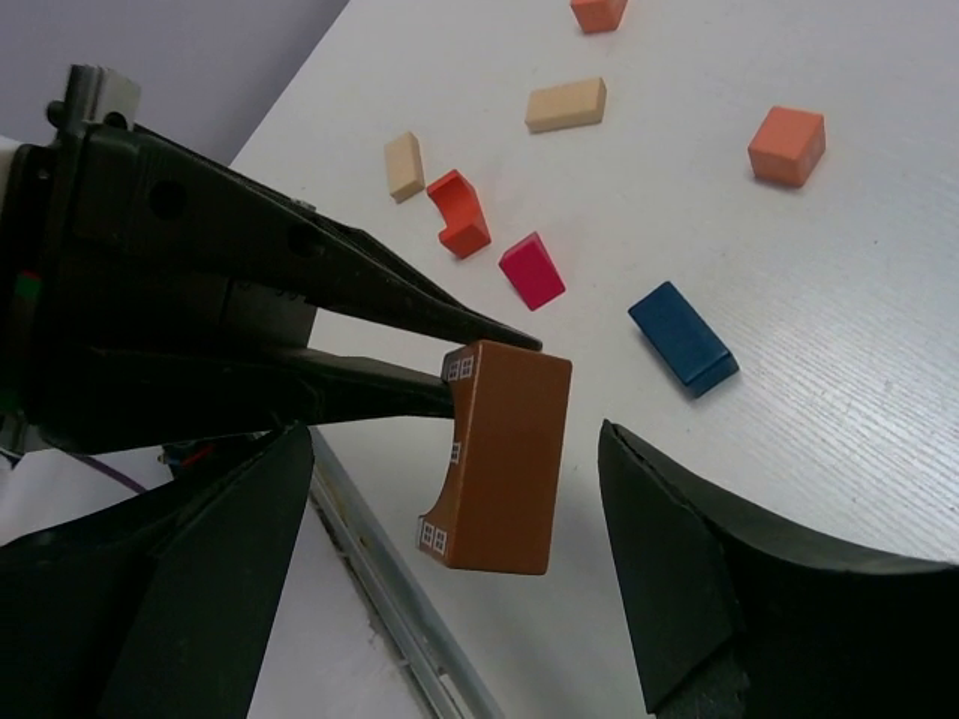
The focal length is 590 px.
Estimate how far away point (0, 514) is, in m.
0.72
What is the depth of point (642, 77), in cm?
42.7
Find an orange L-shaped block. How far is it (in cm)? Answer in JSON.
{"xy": [459, 213], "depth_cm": 46.2}
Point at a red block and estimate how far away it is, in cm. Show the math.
Pixel: (532, 270)
Opposite edges: (515, 246), (550, 298)
Size in pixels = sqrt((550 - 515)**2 + (298 - 246)**2) = 63 px
Physical size ~ 4.4 cm
Distance from the camera = focal length * physical size / size in pixels = 590 * 4.4 / 63 = 41.2 cm
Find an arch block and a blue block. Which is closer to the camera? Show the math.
Arch block: pixel (511, 457), depth ~ 15.5 cm
Blue block: pixel (681, 339), depth ~ 32.6 cm
Comparison: 15.5 < 32.6
Answer: arch block
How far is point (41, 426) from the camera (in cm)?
11.7
